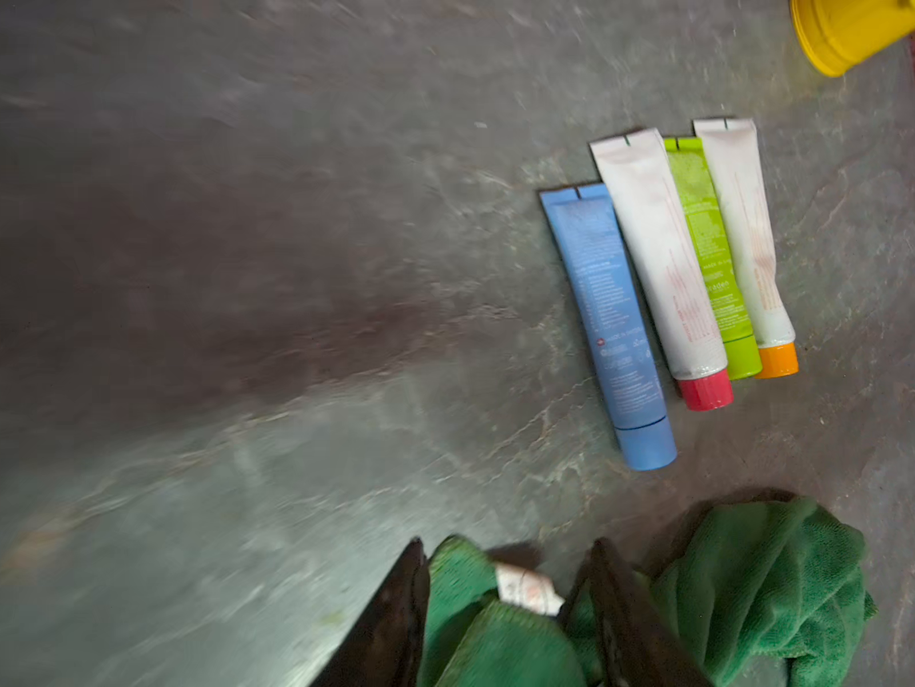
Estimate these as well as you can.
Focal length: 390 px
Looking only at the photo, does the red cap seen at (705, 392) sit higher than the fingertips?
Yes.
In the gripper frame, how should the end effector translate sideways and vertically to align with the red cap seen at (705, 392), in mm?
Right 115 mm; down 39 mm.
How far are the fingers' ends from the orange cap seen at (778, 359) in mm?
238 mm.
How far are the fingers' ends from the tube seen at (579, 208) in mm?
173 mm.
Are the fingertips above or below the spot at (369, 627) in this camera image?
Above.
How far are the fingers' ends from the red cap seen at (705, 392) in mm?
175 mm.
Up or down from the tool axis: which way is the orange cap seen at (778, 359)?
Down.
